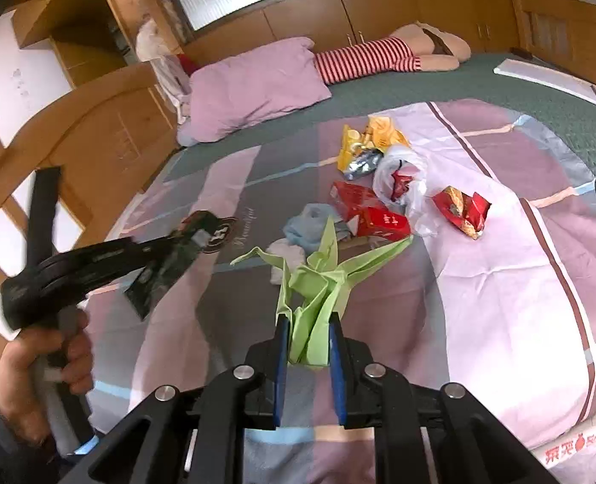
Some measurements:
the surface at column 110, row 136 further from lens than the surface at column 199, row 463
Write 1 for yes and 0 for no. 1
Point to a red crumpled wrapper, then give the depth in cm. column 463, row 209, 23 centimetres
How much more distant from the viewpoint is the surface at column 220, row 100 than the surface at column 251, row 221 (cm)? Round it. 40
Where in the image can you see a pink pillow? column 254, row 86
